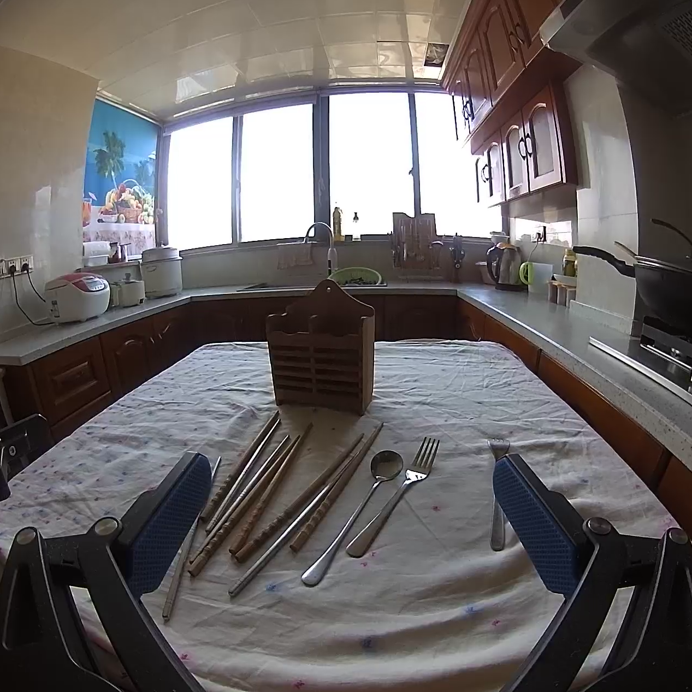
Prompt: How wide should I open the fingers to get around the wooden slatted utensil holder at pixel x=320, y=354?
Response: 156 mm

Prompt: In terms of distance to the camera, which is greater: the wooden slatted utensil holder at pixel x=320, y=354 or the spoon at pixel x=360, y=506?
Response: The wooden slatted utensil holder

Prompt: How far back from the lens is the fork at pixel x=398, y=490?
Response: 312 mm

